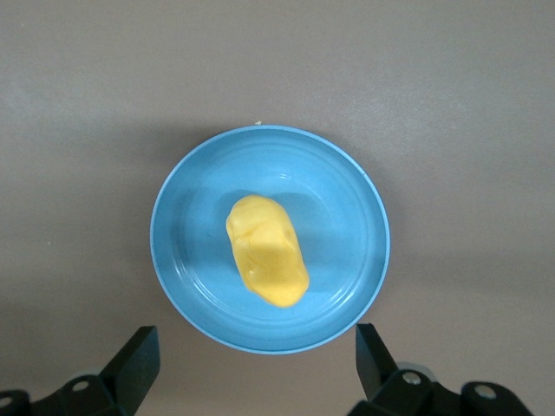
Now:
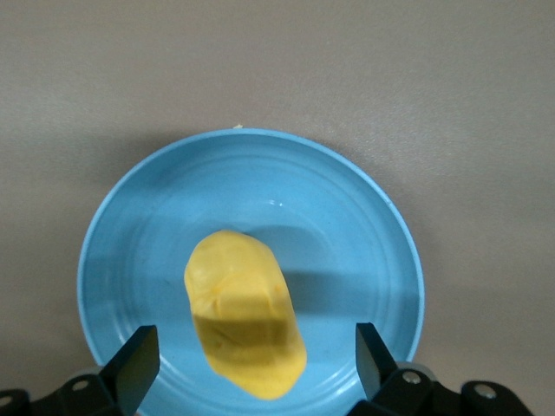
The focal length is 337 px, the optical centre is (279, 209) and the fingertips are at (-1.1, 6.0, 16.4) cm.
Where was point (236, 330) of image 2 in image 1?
[262, 258]
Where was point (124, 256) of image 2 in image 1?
[179, 216]
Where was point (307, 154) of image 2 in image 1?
[308, 142]
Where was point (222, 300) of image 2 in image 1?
[253, 238]
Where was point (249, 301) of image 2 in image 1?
[271, 239]
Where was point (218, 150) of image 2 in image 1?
[244, 140]
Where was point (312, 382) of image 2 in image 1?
[314, 305]
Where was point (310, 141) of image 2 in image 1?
[309, 133]
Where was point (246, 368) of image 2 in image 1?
[269, 283]
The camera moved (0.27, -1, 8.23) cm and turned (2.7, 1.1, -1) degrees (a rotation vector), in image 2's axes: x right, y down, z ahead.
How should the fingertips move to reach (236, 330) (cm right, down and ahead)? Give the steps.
Same point in image 1: (262, 258)
Lens distortion: small
Corrected for the turn = (262, 258) rotated by (-2.7, -1.1, 1) degrees = (254, 274)
Disparity in y = 274 - 330 = -56 px
Pixels from centre = 274 - 209 = 65 px
Depth = (focal length × move down - pixels from centre × move ahead) / disparity = (337 × (-1) - 65 × 8.23) / (-56) = (-337 - 534.95) / (-56) = -871.95 / (-56) = 15.6 cm
Right of the camera = (x - centre x) × depth / focal length = (236 - 279) × 15.6 / 337 = -2.0 cm
Down from the camera = (y - centre y) × depth / focal length = (330 - 209) × 15.6 / 337 = 5.6 cm
Offset = (right, down, depth) - fingertips = (-2.0, 5.6, 15.6) - (-1.1, 6.0, 16.4) = (-0.9, -0.4, -0.8) cm
Would the fingertips close on that exact spot? yes
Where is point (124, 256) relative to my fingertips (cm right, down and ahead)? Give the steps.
Same point in image 1: (179, 216)
Lens distortion: small
Corrected for the turn = (179, 216) rotated by (-2.7, -1.1, 1) degrees = (171, 230)
Disparity in x = 171 - 124 = 47 px
Pixels from centre = 171 - 279 = -108 px
Depth = (focal length × move right - pixels from centre × move ahead) / disparity = (337 × 0.27 - (-108) × 8.23) / 47 = (90.99 - (-888.84)) / 47 = 979.83 / 47 = 20.8 cm
Right of the camera = (x - centre x) × depth / focal length = (124 - 279) × 20.8 / 337 = -9.6 cm
Down from the camera = (y - centre y) × depth / focal length = (256 - 209) × 20.8 / 337 = 2.9 cm
Offset = (right, down, depth) - fingertips = (-9.6, 2.9, 20.8) - (-1.1, 6.0, 16.4) = (-8.5, -3.1, 4.4) cm
Would the fingertips close on that exact spot? no
